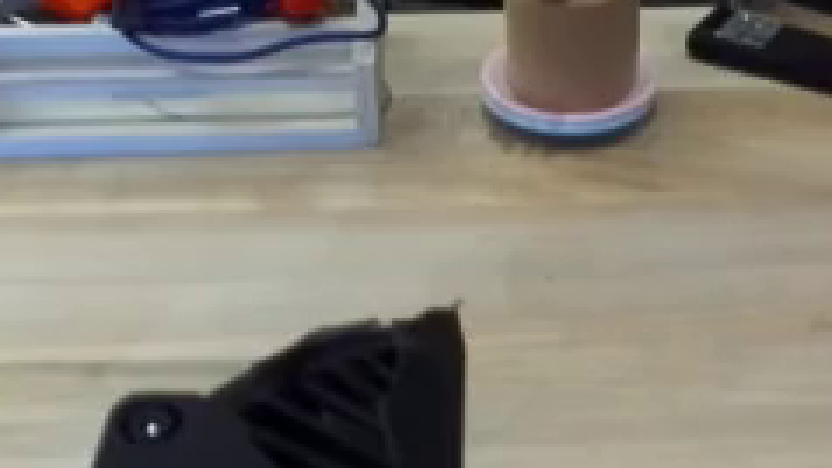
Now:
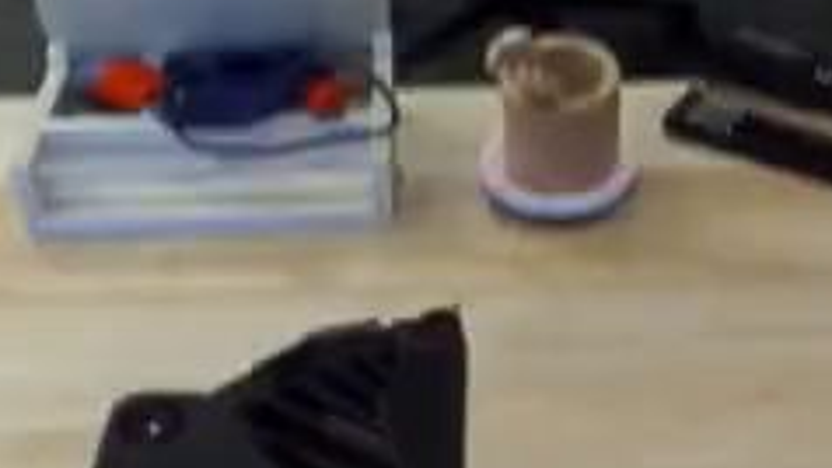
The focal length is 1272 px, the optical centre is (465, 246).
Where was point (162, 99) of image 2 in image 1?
[116, 7]
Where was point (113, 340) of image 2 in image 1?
[50, 268]
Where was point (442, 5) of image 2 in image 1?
hidden
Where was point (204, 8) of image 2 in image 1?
out of view
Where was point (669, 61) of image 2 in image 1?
hidden
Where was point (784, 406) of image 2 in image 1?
out of view
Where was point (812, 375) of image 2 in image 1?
out of view
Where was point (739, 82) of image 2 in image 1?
out of view
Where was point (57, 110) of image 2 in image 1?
out of view
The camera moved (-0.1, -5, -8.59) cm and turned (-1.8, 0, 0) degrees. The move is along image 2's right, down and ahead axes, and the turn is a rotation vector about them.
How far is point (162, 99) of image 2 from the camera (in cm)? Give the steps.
In image 1: (116, 7)
Lens distortion: small
Without the rotation = (116, 7) rotated by (1.8, 0, 0) degrees = (114, -35)
Disparity in y = -35 − 99 = -134 px
Pixels from centre = -35 − 246 = -281 px
Depth = (focal length × move down − pixels from centre × move ahead) / disparity = (1272 × (-5) − (-281) × (-8.59)) / (-134) = (-6360 − 2413.79) / (-134) = -8773.79 / (-134) = 65.5 cm
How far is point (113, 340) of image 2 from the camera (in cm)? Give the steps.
In image 1: (50, 268)
Lens distortion: small
Without the rotation = (50, 268) rotated by (1.8, 0, 0) degrees = (50, 228)
Disparity in y = 228 − 340 = -112 px
Pixels from centre = 228 − 246 = -18 px
Depth = (focal length × move down − pixels from centre × move ahead) / disparity = (1272 × (-5) − (-18) × (-8.59)) / (-112) = (-6360 − 154.62) / (-112) = -6514.62 / (-112) = 58.2 cm
